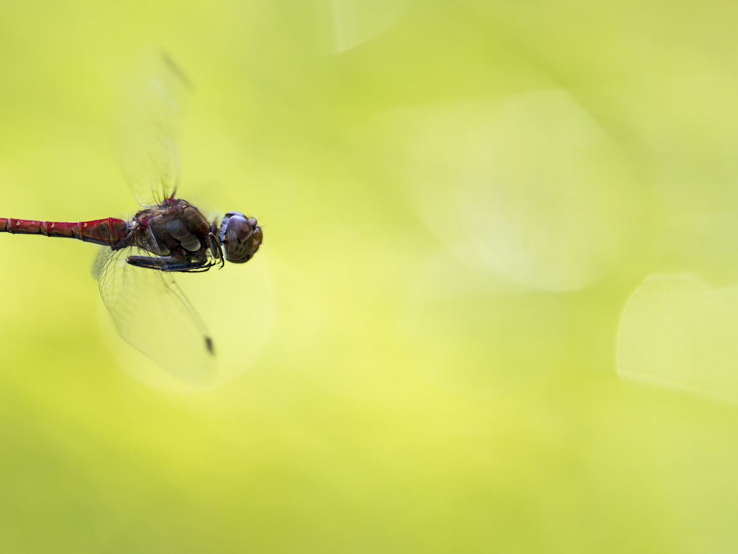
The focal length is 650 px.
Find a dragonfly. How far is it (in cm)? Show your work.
Location: (144, 235)
Edges: (130, 106), (194, 381)
Size in pixels = √((194 − 130)² + (381 − 106)²) = 282 px
Real size ≈ 3.1 cm
Depth = focal length × real size ÷ size in pixels = 650 × 3.1 ÷ 282 = 7.1 cm
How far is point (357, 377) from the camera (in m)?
0.07
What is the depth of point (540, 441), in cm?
6.8
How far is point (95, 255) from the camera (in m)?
0.07
